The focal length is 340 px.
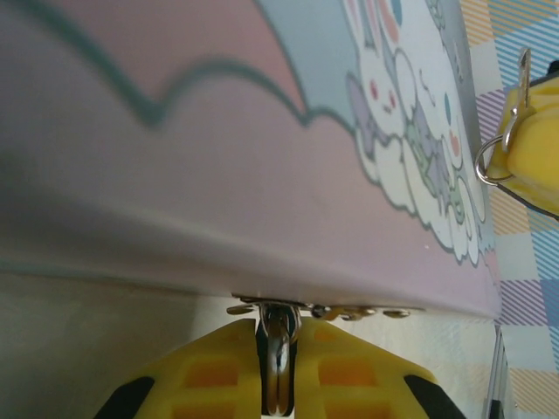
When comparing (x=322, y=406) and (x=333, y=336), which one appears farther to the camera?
(x=333, y=336)

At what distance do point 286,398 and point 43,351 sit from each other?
0.174 ft

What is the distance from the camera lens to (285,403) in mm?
69

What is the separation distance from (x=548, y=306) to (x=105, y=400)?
2.499 feet

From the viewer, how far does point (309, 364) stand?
67 mm

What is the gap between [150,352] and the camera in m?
0.092

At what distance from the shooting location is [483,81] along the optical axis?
620mm

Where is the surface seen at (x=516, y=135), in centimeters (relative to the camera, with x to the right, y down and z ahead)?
(6.8, -2.1, 9.5)

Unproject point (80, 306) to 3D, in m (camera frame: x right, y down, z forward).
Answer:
(-0.046, 0.023, 0.080)

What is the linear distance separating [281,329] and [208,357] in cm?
1.6

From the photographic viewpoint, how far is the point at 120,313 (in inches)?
3.44

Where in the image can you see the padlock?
(278,345)

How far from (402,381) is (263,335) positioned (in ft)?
0.097

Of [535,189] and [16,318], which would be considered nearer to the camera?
[16,318]

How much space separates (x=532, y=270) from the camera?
2.018 feet

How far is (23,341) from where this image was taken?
0.070 m

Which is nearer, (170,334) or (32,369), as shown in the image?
(32,369)

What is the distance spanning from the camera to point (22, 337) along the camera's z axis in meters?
0.070

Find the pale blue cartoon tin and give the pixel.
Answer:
[218, 175]

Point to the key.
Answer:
(522,83)
